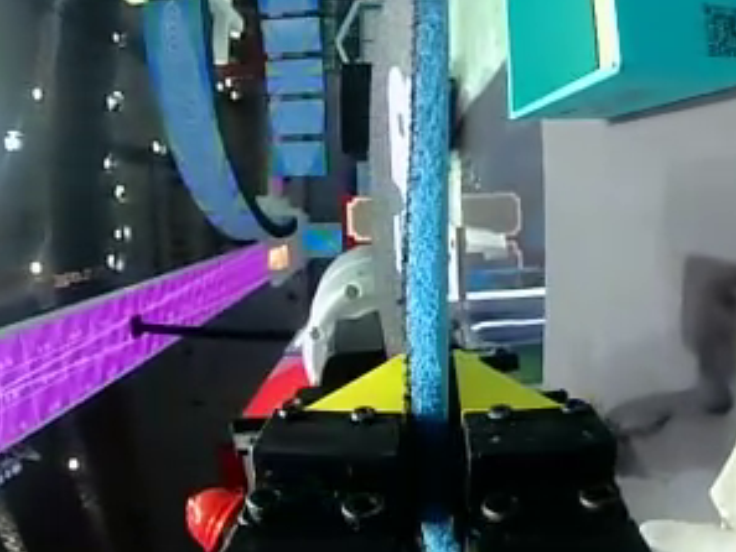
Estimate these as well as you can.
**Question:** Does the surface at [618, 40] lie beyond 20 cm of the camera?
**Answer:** yes

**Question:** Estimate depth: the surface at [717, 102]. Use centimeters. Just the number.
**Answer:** 38.1

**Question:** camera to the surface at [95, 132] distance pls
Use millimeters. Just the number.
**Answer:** 6519

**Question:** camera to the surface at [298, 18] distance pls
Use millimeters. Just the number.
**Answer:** 7149

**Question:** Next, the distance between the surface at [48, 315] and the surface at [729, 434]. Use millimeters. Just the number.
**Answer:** 7286

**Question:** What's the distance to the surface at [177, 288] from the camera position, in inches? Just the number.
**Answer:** 314.9

